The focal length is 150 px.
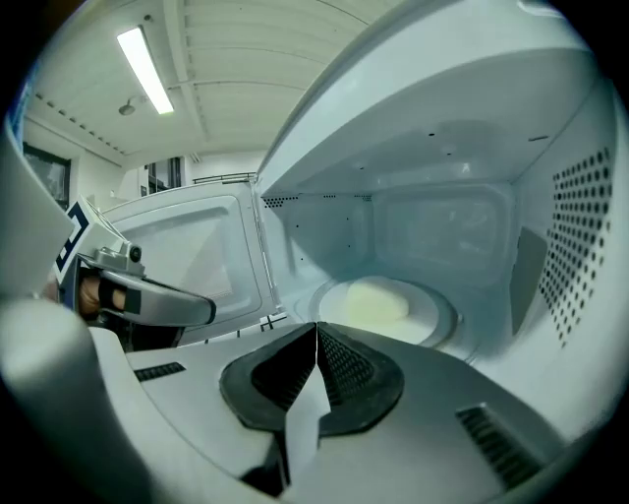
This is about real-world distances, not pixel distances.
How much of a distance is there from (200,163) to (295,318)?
6545 millimetres

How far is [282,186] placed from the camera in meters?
0.164

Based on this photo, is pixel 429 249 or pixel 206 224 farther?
pixel 429 249

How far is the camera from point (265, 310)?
248 mm

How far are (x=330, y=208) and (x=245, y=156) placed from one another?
4.760 m

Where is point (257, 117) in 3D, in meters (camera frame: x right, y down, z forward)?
(-1.103, -2.467, 2.093)

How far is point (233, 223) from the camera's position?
0.205m

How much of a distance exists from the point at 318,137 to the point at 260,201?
0.169 m

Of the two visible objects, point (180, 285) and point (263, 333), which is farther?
point (263, 333)

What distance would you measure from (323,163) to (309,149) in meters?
0.028

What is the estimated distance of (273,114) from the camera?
6.887 feet

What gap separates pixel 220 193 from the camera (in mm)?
184

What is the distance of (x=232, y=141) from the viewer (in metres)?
2.578

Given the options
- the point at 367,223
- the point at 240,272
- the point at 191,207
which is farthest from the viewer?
the point at 367,223

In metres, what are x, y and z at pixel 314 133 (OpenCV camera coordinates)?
(-0.001, -0.062, 0.066)

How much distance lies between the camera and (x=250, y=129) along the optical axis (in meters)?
2.395

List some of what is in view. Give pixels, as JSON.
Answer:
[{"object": "pale dish", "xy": [378, 299]}]

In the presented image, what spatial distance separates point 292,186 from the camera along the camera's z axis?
176mm
